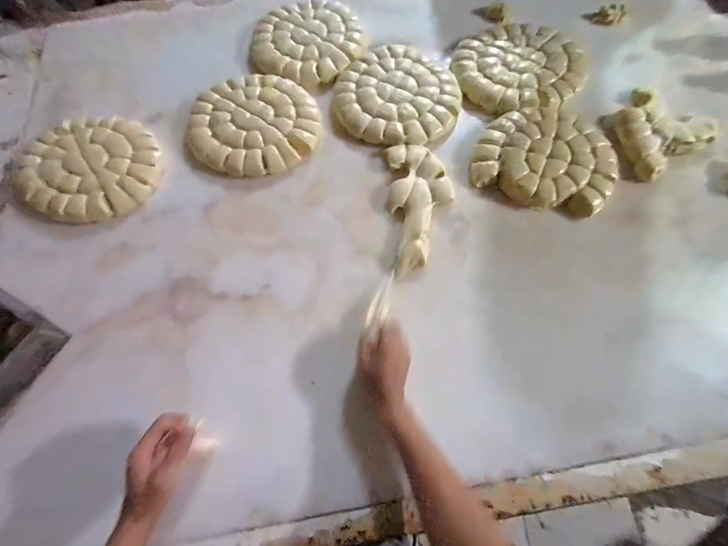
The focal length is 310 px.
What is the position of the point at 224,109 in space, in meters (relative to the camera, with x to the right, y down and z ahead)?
(-0.290, -0.338, 0.647)

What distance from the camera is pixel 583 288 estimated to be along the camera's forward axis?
613 millimetres

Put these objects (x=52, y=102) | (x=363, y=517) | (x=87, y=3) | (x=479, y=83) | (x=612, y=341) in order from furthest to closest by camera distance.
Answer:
1. (x=87, y=3)
2. (x=52, y=102)
3. (x=479, y=83)
4. (x=612, y=341)
5. (x=363, y=517)

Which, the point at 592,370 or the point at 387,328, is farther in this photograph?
the point at 592,370

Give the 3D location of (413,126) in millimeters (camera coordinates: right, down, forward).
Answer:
(98, -292, 623)

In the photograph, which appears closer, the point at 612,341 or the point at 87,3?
the point at 612,341

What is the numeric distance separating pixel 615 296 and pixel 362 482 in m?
0.544

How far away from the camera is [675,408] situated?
50.8cm

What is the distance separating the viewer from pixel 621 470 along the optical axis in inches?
17.64

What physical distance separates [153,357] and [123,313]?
100 millimetres

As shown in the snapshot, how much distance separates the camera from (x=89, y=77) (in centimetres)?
73.4

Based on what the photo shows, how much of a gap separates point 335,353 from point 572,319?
18.44 inches

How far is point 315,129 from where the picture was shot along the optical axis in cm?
63.5

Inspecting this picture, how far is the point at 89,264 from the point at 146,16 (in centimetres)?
60.8

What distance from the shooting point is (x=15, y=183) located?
594 mm

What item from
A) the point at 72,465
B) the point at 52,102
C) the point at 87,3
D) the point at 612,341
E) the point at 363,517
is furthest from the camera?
the point at 87,3

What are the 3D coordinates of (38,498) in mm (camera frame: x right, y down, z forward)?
(-486, 337, 466)

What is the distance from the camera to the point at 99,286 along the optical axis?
1.824 feet

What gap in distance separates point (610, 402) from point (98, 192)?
98.7 centimetres

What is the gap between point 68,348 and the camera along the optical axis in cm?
52.1

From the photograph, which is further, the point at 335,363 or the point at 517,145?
the point at 517,145

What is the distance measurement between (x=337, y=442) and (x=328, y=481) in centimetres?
5.1

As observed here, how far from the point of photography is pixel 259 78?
664 mm
